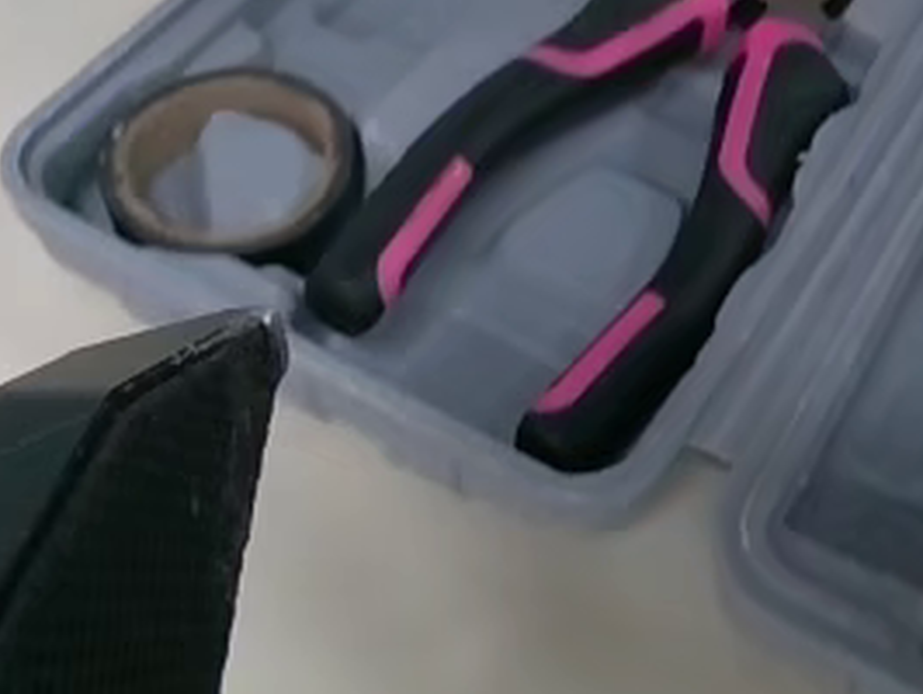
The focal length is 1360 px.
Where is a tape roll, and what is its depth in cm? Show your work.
Location: (161, 133)
Endpoints: (109, 140), (362, 185)
Apparent span = √((362 - 109)² + (185 - 140)²) = 257 px
Actual span ≈ 4.4 cm
Distance from the camera = focal length × actual span / apparent span = 1360 × 4.4 / 257 = 23.3 cm
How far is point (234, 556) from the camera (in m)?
0.09
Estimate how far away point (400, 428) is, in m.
0.20
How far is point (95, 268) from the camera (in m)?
0.22
